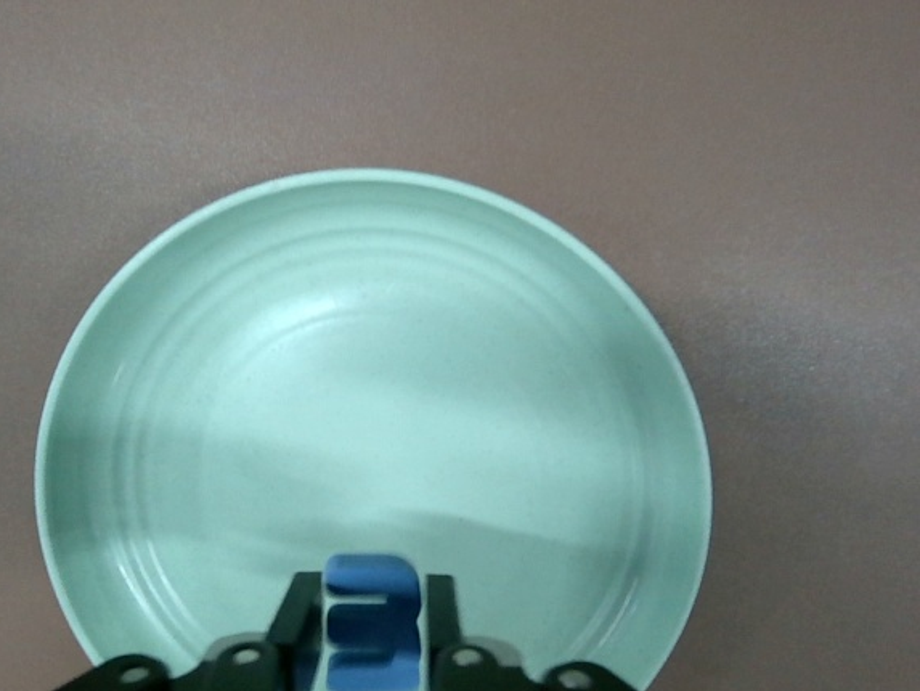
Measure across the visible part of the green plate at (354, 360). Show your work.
Physical size ≈ 18.8 cm
Edges: (46, 410), (704, 435)
Apparent size = √((704 − 46)² + (435 − 410)²) = 658 px
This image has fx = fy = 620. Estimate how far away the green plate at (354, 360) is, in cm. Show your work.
Distance from the camera = focal length × physical size / apparent size = 620 × 18.8 / 658 = 17.7 cm
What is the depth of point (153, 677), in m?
0.112
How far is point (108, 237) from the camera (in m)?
0.197
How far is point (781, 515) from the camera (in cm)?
20.6
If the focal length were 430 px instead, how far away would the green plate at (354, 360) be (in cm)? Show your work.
Distance from the camera = focal length × physical size / apparent size = 430 × 18.8 / 658 = 12.3 cm
